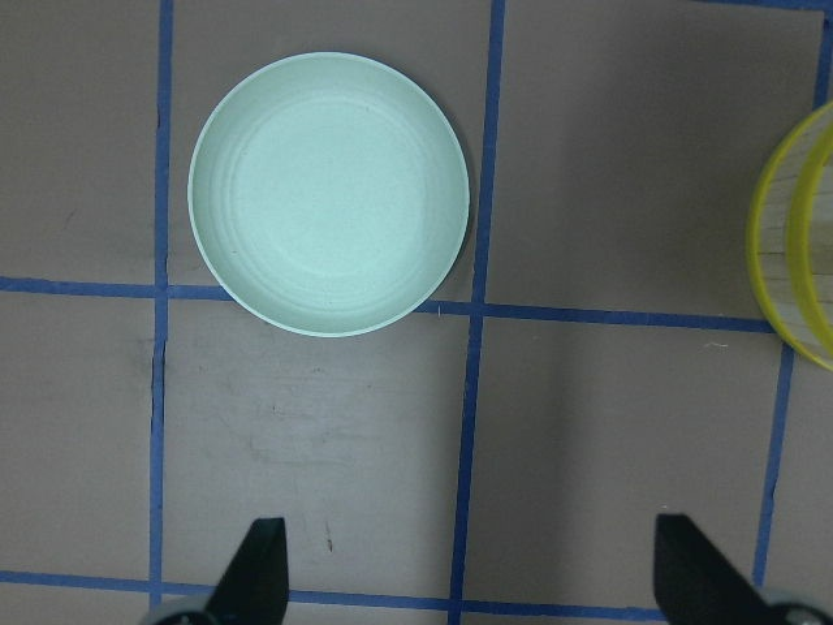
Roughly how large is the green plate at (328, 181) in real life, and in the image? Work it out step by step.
True size ≈ 20.0 cm
Edge pixels: (329, 52), (329, 335)
Apparent size = 335 − 52 = 283 px
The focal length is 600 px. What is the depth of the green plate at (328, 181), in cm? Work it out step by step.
Distance = focal length × true size / apparent size = 600 × 20.0 / 283 = 42.4 cm
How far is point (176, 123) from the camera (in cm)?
44.9
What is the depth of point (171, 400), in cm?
47.1
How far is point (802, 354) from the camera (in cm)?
45.7
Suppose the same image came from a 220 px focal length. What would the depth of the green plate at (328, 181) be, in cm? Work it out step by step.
Distance = focal length × true size / apparent size = 220 × 20.0 / 283 = 15.5 cm
